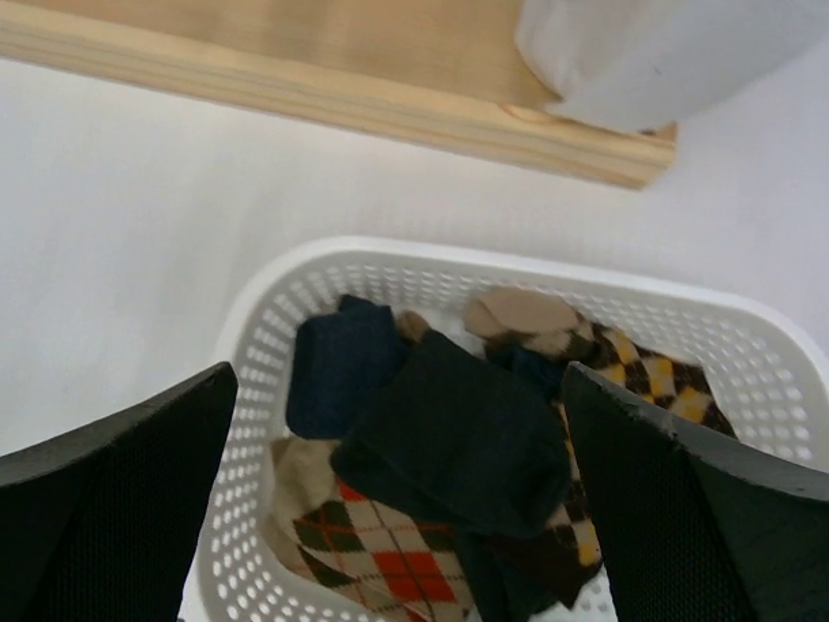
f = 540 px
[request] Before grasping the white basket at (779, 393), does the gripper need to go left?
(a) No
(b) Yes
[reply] a
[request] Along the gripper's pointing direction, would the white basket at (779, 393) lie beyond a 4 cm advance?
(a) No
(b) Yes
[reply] b
